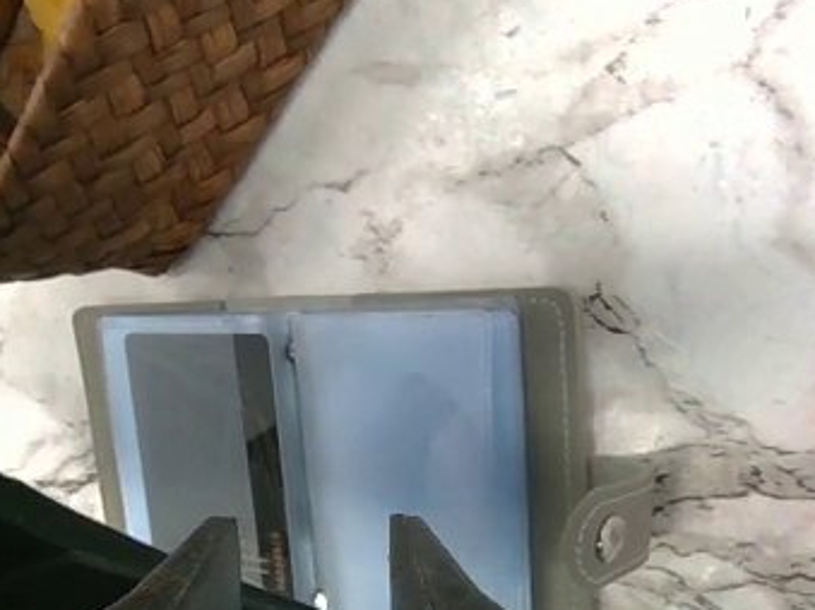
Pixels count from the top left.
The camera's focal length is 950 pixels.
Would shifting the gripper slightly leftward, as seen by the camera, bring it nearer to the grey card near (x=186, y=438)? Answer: yes
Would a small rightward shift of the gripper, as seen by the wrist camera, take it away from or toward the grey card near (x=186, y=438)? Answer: away from
